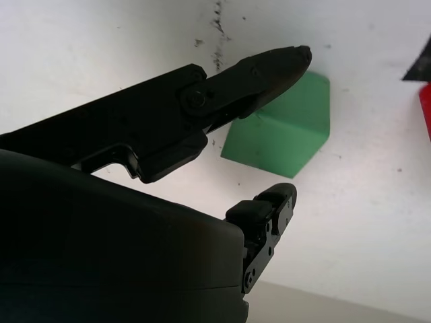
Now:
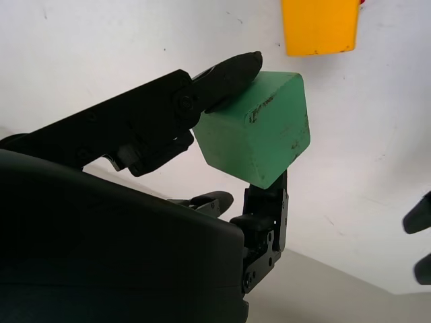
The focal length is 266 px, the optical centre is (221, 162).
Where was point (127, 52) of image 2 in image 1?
[198, 190]
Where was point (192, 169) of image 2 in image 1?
[286, 263]
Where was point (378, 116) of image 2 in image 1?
out of view
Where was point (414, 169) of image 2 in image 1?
out of view
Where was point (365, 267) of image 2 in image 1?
out of view
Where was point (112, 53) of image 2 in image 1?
[182, 191]
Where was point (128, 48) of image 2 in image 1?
[199, 187]
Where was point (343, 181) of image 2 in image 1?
out of view
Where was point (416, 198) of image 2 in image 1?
out of view
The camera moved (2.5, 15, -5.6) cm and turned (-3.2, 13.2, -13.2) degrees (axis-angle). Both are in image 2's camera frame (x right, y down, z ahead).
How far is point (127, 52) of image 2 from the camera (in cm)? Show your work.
Same point in image 1: (198, 190)
Lens distortion: small
Corrected for the turn = (198, 190) rotated by (3.2, -13.2, 13.2) degrees = (130, 163)
Parallax in y = 163 - 52 = 111 px
Pixels from centre = 163 - 162 = 1 px
Depth = (focal length * move down - pixels from centre * move ahead) / parallax = (266 * 15 - 1 * (-5.6)) / 111 = (3990 - (-5.6)) / 111 = 3995.6 / 111 = 36.0 cm
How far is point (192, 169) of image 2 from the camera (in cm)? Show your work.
Same point in image 1: (286, 263)
Lens distortion: small
Corrected for the turn = (286, 263) rotated by (3.2, -13.2, 13.2) degrees = (201, 249)
Parallax in y = 249 - 169 = 80 px
Pixels from centre = 249 - 162 = 87 px
Depth = (focal length * move down - pixels from centre * move ahead) / parallax = (266 * 15 - 87 * (-5.6)) / 80 = (3990 - (-487.2)) / 80 = 4477.2 / 80 = 56.0 cm
